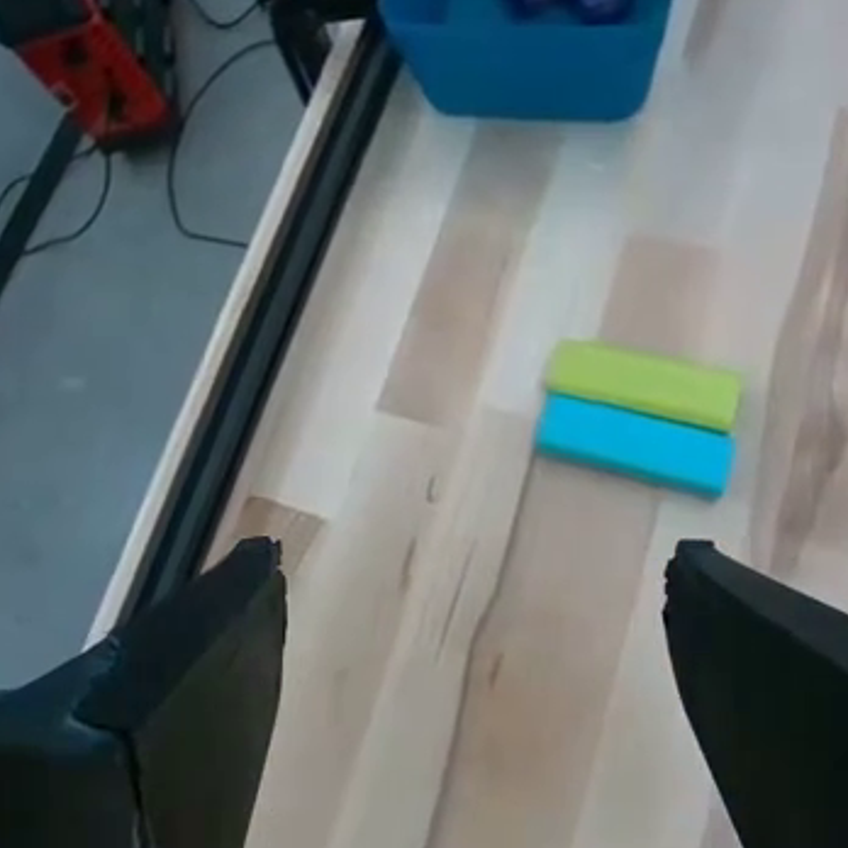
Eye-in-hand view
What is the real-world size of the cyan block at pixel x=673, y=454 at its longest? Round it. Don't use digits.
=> Three inches
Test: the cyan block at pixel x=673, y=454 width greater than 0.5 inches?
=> Yes
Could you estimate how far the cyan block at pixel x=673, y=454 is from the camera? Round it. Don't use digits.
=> Twelve inches
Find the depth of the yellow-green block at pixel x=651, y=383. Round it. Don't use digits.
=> Thirteen inches
